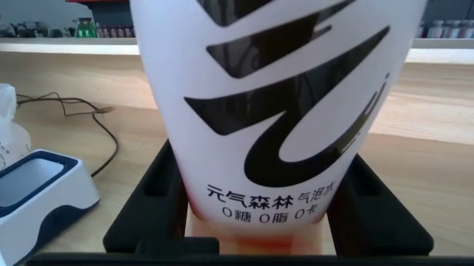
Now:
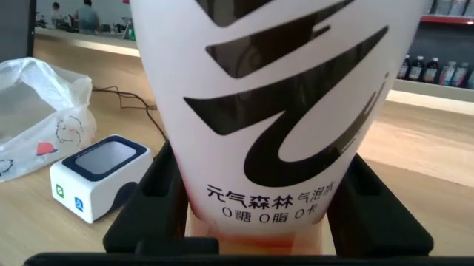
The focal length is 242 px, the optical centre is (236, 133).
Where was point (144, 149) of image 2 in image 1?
[75, 163]
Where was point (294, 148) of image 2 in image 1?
moved
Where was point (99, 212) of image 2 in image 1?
[18, 253]
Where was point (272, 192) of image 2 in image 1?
moved
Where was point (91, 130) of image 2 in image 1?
[21, 147]
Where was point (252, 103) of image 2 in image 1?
on the gripper
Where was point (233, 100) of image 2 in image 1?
on the gripper
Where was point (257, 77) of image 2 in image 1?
moved
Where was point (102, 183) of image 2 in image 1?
[14, 216]
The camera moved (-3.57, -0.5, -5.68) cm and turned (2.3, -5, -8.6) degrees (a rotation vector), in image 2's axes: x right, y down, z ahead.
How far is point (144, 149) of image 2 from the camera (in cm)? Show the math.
Match in image 1: (75, 163)
Lens distortion: small
Without the rotation = (75, 163) rotated by (-2.3, 5, 8.6) degrees = (100, 149)
Parallax in x = 100 - 144 = -44 px
Pixels from centre = 100 - 236 = -136 px
Depth = (focal length · move right - pixels from centre · move ahead) / parallax = (242 · (-3.57) - (-136) · (-5.68)) / (-44) = (-863.94 - 772.48) / (-44) = -1636.42 / (-44) = 37.2 cm
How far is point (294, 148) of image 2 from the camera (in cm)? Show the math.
Match in image 1: it moved, so can't triangulate
Estimated depth ≈ 6.0 cm
